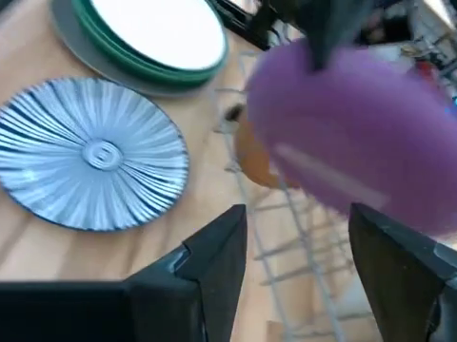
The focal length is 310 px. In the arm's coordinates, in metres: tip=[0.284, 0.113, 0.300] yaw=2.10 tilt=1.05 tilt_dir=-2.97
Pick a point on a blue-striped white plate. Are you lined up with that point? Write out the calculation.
Blue-striped white plate: pixel (90, 157)
Spot straight below the gripper: (123, 323)
Error right in the picture ≈ -0.087 m
Error up in the picture ≈ 0.180 m
Picture right, in the arm's axes = (cos(yaw), sin(yaw)) = (cos(2.10), sin(2.10)) = (-0.505, 0.863)
Picture up, in the arm's axes = (-sin(yaw), cos(yaw)) = (-0.863, -0.505)
Move = error right · picture right + error up · picture up = -0.087 · (-0.505, 0.863) + 0.180 · (-0.863, -0.505) = (-0.111, -0.166) m
New position = tip + move = (0.284, 0.113) + (-0.111, -0.166) = (0.173, -0.053) m
Length of the move = √((-0.111)² + (-0.166)²) = 0.200 m
Lined up (within 0.02 m)? 0.200 ≥ 0.02, so no
